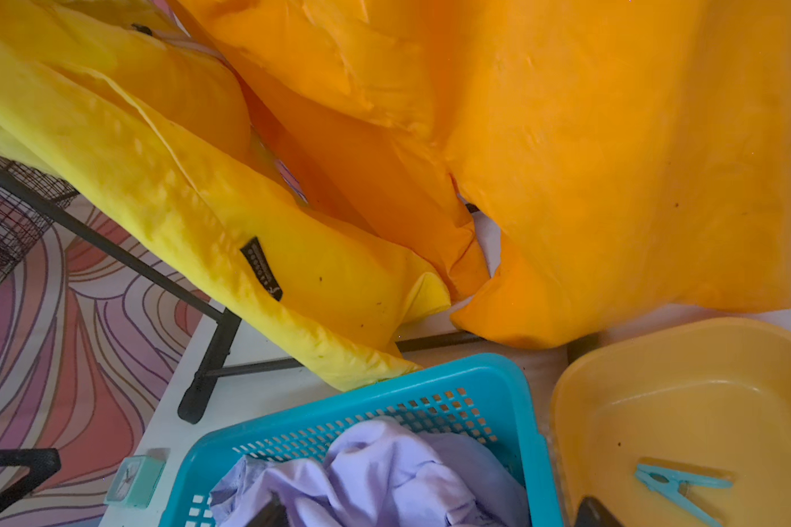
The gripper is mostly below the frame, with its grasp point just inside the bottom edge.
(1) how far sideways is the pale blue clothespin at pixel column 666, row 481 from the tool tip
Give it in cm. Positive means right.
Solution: 16.8
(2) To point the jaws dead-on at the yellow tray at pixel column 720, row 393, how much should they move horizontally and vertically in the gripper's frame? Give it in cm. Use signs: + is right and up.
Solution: 21.7, -10.1
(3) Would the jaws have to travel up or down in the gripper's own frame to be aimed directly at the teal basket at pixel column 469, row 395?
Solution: down
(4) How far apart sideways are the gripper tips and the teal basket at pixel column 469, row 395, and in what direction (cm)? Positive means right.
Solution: 2.6
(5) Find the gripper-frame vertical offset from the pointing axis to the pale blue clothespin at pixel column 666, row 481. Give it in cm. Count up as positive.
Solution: -14.5
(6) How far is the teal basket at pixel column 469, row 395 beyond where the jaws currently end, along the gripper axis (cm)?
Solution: 17.8
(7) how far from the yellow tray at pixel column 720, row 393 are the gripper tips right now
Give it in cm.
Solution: 29.4
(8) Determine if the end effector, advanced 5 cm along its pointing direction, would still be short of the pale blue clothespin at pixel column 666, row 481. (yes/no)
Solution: Yes.
